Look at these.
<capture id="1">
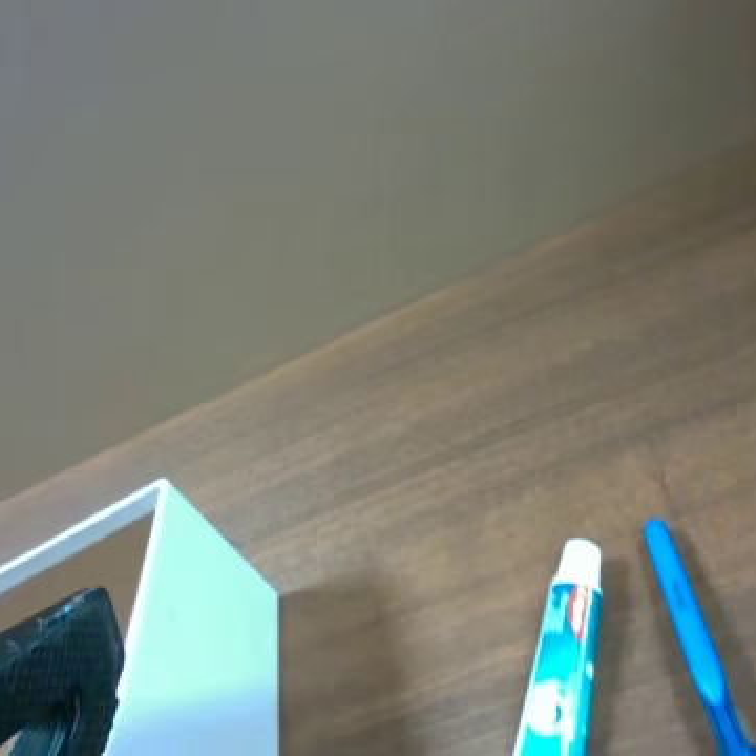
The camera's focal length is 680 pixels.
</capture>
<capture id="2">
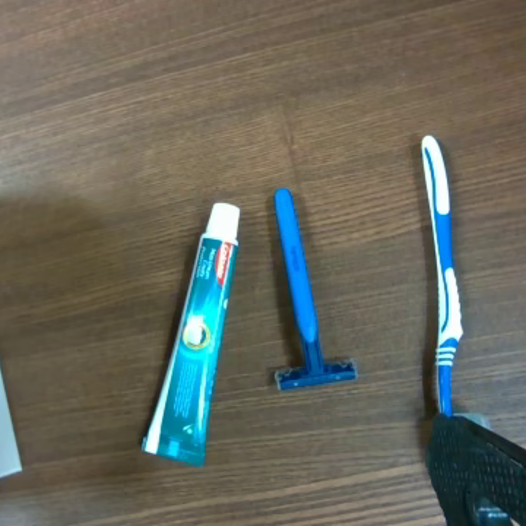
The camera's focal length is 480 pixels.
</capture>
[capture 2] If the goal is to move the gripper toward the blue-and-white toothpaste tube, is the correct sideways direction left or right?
left
